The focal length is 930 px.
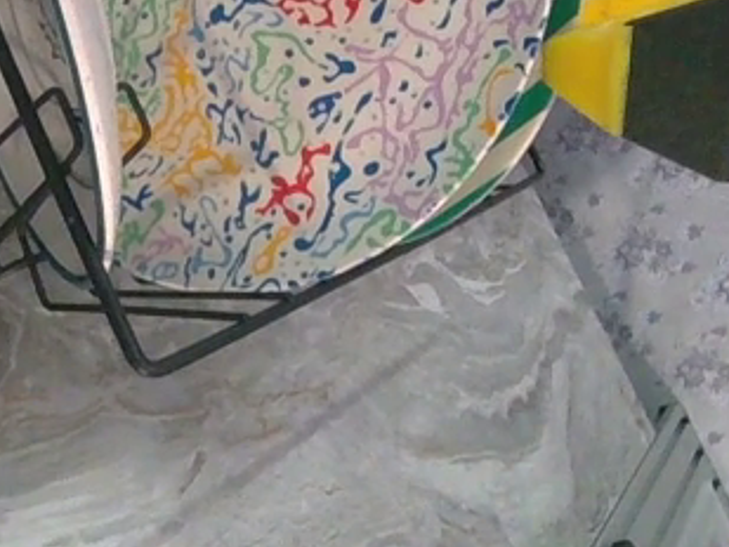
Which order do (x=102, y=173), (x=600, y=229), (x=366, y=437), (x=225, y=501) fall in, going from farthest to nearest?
(x=600, y=229)
(x=366, y=437)
(x=225, y=501)
(x=102, y=173)

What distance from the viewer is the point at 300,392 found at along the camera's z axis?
0.484m

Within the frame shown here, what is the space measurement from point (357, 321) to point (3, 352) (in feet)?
0.759

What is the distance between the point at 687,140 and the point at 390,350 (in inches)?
11.47

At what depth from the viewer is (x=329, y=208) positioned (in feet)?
1.108

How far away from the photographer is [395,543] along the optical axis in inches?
19.79

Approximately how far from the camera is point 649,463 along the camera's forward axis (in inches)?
30.69

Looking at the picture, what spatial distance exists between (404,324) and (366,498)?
0.395ft

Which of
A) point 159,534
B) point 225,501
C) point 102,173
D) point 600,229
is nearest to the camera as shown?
point 102,173

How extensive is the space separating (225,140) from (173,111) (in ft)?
0.084

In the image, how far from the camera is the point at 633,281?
0.861 metres

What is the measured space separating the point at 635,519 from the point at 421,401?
25.3cm

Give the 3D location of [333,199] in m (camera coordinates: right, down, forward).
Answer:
(-0.012, -0.027, 0.338)

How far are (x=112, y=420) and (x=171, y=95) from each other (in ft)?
0.454

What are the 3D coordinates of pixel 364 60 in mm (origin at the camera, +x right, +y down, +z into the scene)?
(0, -76, 326)

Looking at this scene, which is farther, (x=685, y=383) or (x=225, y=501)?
(x=685, y=383)

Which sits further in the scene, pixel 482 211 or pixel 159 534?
pixel 482 211

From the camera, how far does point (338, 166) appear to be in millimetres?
336

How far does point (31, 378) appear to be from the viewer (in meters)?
0.362

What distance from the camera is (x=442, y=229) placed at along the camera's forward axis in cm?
36.0

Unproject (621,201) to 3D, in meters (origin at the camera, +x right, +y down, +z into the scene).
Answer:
(0.225, -0.065, 0.844)

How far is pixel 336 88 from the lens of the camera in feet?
1.089
